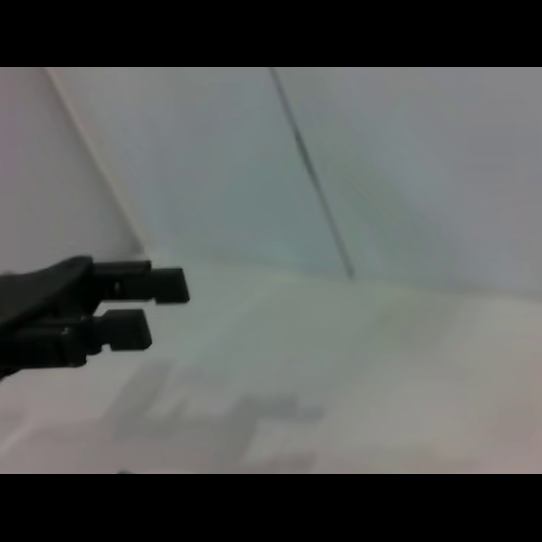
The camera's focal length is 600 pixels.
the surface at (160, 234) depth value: 81.6cm
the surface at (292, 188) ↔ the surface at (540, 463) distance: 31.8cm
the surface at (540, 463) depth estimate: 33.7cm
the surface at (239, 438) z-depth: 44.5cm
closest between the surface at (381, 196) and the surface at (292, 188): The surface at (381, 196)
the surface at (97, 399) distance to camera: 56.6cm
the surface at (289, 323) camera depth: 55.2cm
